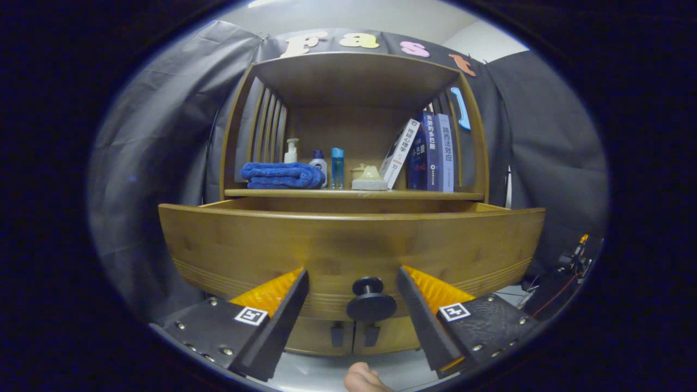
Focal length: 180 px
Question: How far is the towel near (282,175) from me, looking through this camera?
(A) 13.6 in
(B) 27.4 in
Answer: (A)

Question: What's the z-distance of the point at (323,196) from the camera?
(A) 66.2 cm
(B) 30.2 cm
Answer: (B)

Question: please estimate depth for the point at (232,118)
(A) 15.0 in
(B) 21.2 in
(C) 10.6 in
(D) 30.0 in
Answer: (C)

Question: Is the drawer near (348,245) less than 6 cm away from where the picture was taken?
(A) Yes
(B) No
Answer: (B)

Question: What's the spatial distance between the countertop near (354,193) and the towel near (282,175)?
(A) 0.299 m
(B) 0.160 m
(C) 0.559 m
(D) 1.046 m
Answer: (B)

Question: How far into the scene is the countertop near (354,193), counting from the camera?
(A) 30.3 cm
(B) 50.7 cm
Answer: (A)

